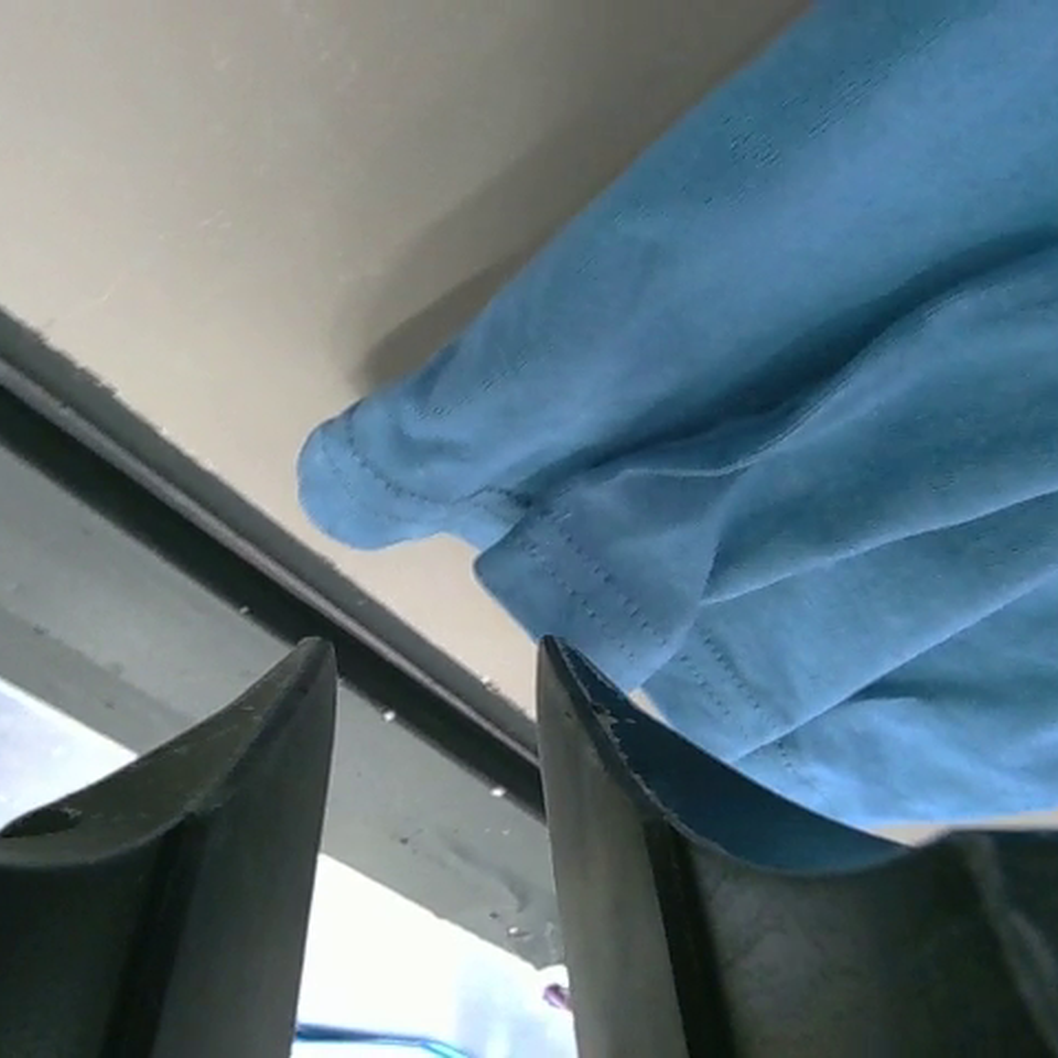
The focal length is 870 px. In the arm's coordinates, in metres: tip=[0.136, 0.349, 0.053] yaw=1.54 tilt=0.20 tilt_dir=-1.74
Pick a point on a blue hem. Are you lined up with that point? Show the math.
Blue hem: pixel (633, 585)
Going straight down, the gripper lands at: (462, 546)
Offset right in the picture ≈ 0.032 m
Offset up in the picture ≈ 0.008 m, ignoring height (the point only appears below the landing spot because of the viewpoint)
Picture right, in the arm's axes = (cos(yaw), sin(yaw)) = (cos(1.54), sin(1.54)) = (0.031, 1.000)
Picture up, in the arm's axes = (-sin(yaw), cos(yaw)) = (-1.000, 0.031)
Move = offset right × picture right + offset up × picture up = 0.032 × (0.031, 1.000) + 0.008 × (-1.000, 0.031) = (-0.007, 0.032) m
New position = tip + move = (0.136, 0.349) + (-0.007, 0.032) = (0.129, 0.381) m
Length of the move = √((-0.007)² + 0.032²) = 0.033 m
Lined up (within 0.02 m)? 0.033 ≥ 0.02, so no
